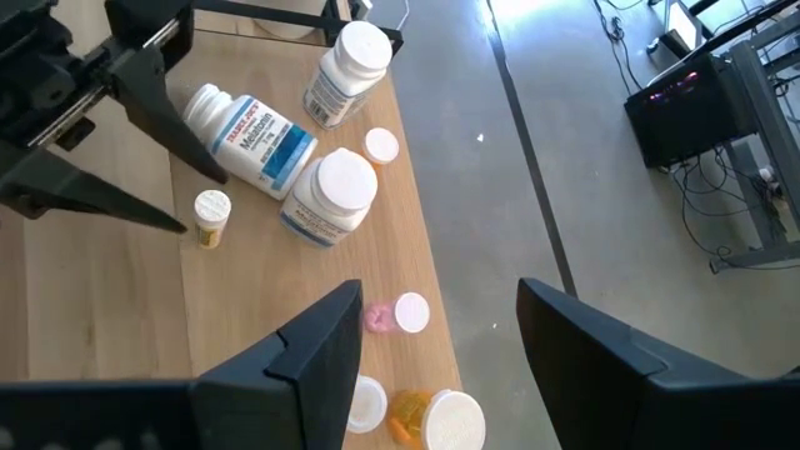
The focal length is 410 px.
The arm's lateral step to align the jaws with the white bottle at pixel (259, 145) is 0.110 meters left.
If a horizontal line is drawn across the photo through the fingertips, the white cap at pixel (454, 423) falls below it.
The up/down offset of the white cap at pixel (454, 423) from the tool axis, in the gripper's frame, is 0.153 meters down.
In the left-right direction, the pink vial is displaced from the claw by 0.015 meters left.
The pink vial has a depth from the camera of 0.266 meters.
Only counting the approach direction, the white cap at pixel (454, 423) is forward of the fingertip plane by 0.101 meters.
